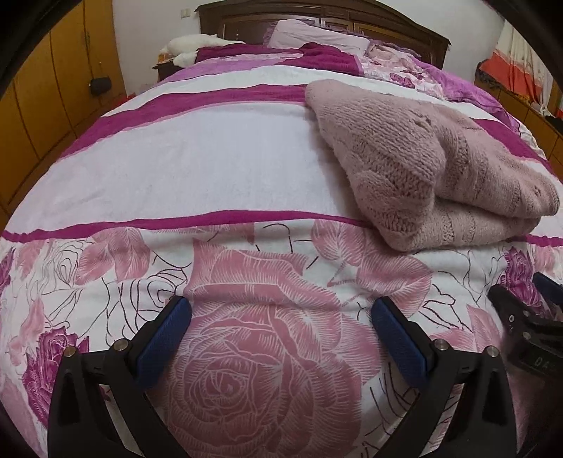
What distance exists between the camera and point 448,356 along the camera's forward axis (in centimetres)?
5.3

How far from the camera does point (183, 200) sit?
0.454 feet

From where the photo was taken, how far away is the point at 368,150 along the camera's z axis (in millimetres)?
106

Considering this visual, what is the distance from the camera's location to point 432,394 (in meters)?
0.040

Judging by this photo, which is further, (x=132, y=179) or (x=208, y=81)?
(x=208, y=81)

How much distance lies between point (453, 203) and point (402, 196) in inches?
2.60

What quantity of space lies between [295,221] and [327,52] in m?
0.924

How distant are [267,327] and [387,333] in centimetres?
5.8

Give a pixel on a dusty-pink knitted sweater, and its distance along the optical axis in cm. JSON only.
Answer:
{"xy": [432, 169], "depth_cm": 7.9}

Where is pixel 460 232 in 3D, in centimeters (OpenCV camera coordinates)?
(12.2, -0.3, 10.9)

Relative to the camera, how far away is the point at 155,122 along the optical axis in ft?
0.797

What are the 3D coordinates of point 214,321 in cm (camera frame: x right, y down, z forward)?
(-3.3, 4.2, 10.1)

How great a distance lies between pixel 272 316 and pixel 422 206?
0.306 feet

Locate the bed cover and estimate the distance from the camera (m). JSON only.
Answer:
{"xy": [197, 169], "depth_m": 0.160}

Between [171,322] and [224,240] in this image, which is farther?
[224,240]

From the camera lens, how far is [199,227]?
0.123m

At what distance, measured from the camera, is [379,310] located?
9.5 cm

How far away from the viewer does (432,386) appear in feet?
0.142

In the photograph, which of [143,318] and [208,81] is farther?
[208,81]
